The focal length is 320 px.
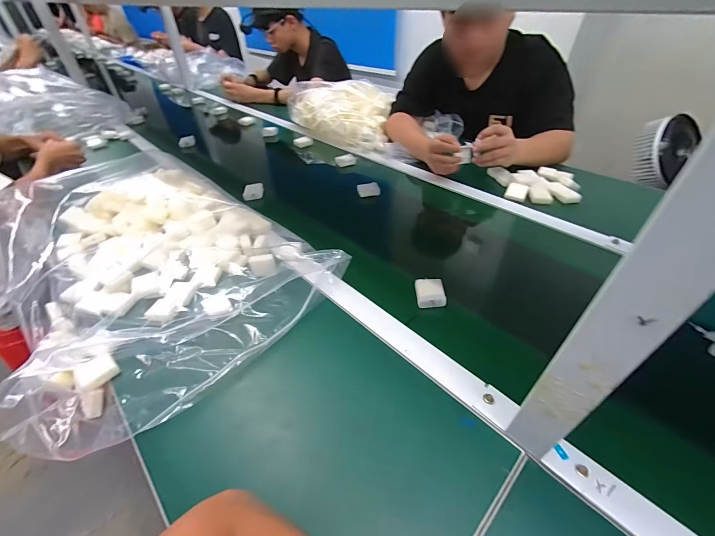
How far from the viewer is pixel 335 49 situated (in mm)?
1654

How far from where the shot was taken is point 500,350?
0.48 meters

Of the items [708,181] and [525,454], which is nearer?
[708,181]

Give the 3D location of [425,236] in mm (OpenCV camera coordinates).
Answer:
(268, -123, 1272)

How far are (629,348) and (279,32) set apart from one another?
74.08 inches

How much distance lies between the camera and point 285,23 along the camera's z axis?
1535 mm

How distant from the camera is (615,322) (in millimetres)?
215

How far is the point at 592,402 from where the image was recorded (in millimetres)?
257

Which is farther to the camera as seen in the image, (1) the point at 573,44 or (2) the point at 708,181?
(1) the point at 573,44

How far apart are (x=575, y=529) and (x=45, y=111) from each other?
7.933 ft

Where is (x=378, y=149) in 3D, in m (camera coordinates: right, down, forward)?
(0.064, -0.369, 1.001)

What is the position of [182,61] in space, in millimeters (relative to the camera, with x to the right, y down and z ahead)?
(-1040, -1225, 1896)

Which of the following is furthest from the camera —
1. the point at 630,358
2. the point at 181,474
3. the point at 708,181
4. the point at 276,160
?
the point at 276,160

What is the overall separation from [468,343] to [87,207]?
896mm

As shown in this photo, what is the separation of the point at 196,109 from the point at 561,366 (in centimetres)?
244.0

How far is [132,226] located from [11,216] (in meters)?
0.22

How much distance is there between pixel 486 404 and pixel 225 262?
0.47 m

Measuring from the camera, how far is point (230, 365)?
16.54 inches

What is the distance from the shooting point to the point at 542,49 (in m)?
0.91

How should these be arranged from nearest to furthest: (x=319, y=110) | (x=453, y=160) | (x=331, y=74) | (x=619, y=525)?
(x=619, y=525), (x=453, y=160), (x=319, y=110), (x=331, y=74)

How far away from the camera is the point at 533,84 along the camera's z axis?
3.160 ft

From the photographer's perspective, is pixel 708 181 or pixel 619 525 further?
pixel 619 525

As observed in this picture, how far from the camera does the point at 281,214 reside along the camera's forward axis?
202.9cm
